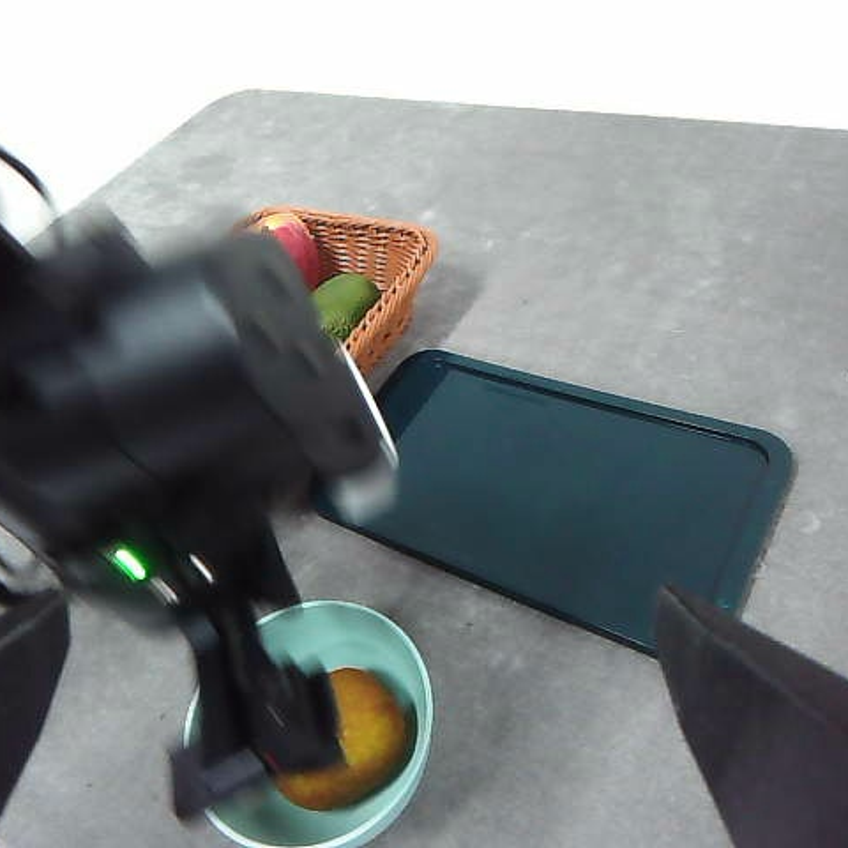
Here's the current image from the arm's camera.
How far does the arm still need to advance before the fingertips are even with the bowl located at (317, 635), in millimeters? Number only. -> 242
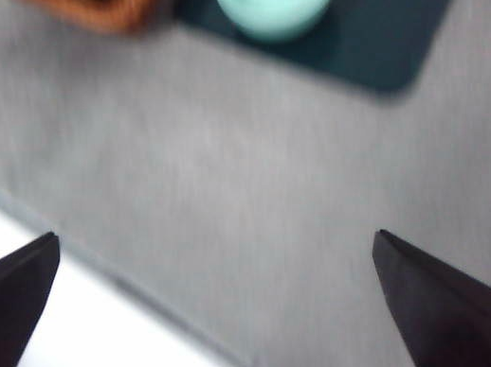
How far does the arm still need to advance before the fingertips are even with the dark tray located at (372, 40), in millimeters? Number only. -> 322
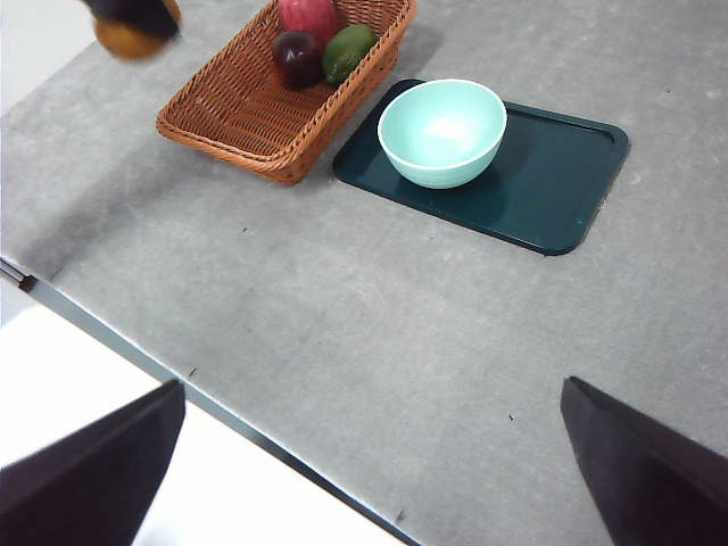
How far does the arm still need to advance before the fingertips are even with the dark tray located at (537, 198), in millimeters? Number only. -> 374
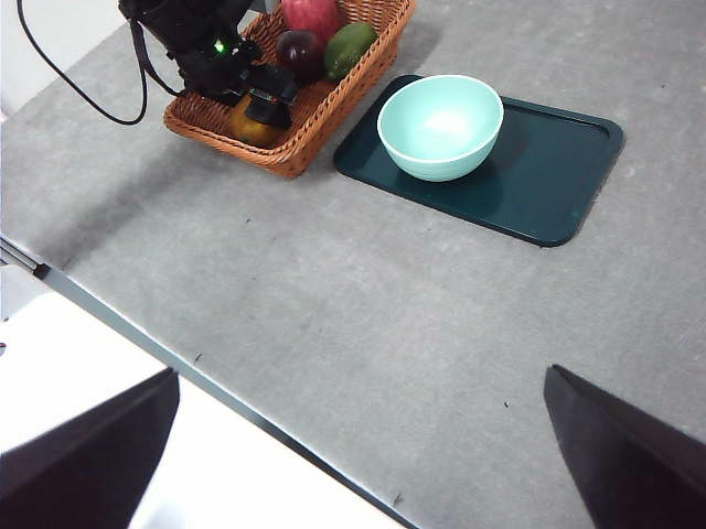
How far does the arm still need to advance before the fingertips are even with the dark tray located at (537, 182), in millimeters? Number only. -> 379
